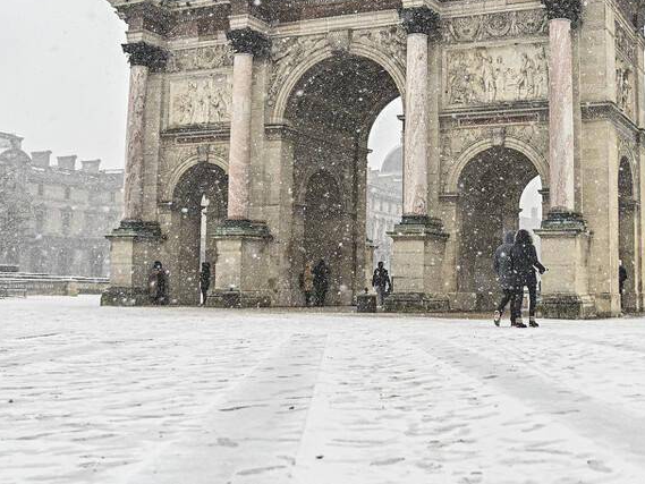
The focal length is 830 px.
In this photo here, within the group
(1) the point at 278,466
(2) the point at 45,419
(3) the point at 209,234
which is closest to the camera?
(1) the point at 278,466

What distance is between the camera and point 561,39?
1965 centimetres

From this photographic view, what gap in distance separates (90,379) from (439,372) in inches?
115

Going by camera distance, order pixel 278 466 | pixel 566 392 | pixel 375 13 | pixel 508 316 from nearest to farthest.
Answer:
pixel 278 466 < pixel 566 392 < pixel 508 316 < pixel 375 13

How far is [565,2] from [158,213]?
14.0 m

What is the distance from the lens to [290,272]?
24955mm

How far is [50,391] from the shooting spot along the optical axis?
6.22m

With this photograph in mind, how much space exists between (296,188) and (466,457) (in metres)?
21.5

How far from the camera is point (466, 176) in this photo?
22.7 metres

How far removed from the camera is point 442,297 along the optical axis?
21.4m

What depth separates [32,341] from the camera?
10788mm

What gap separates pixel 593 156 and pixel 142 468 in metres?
18.5

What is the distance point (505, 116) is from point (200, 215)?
36.5ft

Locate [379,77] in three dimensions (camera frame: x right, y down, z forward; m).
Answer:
(1.80, -5.23, 26.04)

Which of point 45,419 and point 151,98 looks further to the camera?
point 151,98

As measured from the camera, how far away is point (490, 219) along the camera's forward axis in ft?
81.9

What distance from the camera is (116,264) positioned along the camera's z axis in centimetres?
2599

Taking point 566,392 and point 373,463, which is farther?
point 566,392

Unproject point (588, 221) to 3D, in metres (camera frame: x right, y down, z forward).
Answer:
(6.75, -0.51, 20.42)

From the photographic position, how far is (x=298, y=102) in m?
25.0

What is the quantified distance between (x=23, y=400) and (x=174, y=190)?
68.9 feet

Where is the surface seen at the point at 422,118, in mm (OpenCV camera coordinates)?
(2654, -3293, 21754)

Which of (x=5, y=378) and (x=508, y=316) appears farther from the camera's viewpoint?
(x=508, y=316)
